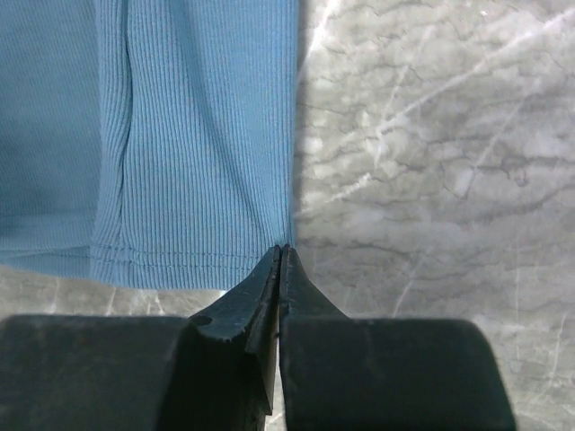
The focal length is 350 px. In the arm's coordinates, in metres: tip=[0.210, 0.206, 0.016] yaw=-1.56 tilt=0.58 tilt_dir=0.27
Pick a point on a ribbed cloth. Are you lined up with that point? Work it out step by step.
Ribbed cloth: pixel (148, 109)
Where the gripper would land: (284, 251)
Gap right in the picture ≈ -0.052 m
Gap up in the picture ≈ 0.060 m
Picture right, in the arm's axes = (cos(yaw), sin(yaw)) = (cos(-1.56), sin(-1.56)) = (0.011, -1.000)
Picture up, in the arm's axes = (-sin(yaw), cos(yaw)) = (1.000, 0.011)
Move = gap right · picture right + gap up · picture up = -0.052 · (0.011, -1.000) + 0.060 · (1.000, 0.011) = (0.059, 0.053) m
Goal = tip + move = (0.210, 0.206) + (0.059, 0.053) = (0.269, 0.259) m
Length of the move = √(0.059² + 0.053²) = 0.079 m
Lined up (within 0.02 m)? 0.079 ≥ 0.02, so no
